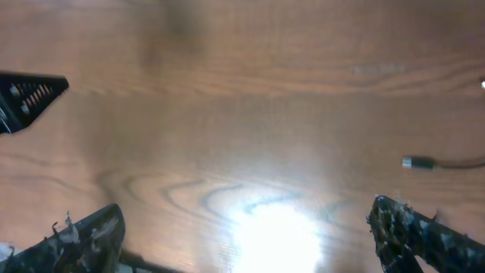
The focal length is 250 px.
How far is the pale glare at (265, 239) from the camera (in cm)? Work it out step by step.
Physical size: about 16.1 cm
Opposite edges: (234, 239), (319, 239)
Apparent size = 319 - 234 = 85 px
Distance from the camera = focal length * physical size / apparent size = 250 * 16.1 / 85 = 47.4 cm
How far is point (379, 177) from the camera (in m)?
0.404
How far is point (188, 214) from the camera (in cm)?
52.3
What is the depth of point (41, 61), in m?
0.702
